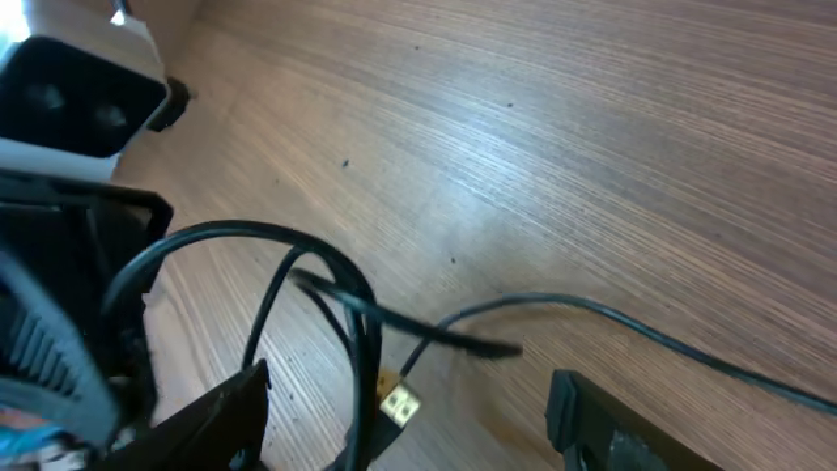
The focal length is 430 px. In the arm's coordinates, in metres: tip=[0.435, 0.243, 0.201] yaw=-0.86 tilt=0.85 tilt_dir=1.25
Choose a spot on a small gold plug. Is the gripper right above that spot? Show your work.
Small gold plug: pixel (398, 406)
Where the gripper would land: (583, 367)
Gap right in the picture ≈ -0.055 m
Gap up in the picture ≈ -0.013 m
Picture right, in the arm's axes = (cos(yaw), sin(yaw)) = (cos(-0.86), sin(-0.86)) = (0.652, -0.758)
Picture up, in the arm's axes = (-sin(yaw), cos(yaw)) = (0.758, 0.652)
Move = gap right × picture right + gap up × picture up = -0.055 × (0.652, -0.758) + (-0.013) × (0.758, 0.652) = (-0.046, 0.033) m
Target = tip + move = (0.435, 0.243) + (-0.046, 0.033) = (0.389, 0.276) m
Length of the move = √((-0.046)² + 0.033²) = 0.057 m
Lined up (within 0.02 m)? 0.057 ≥ 0.02, so no
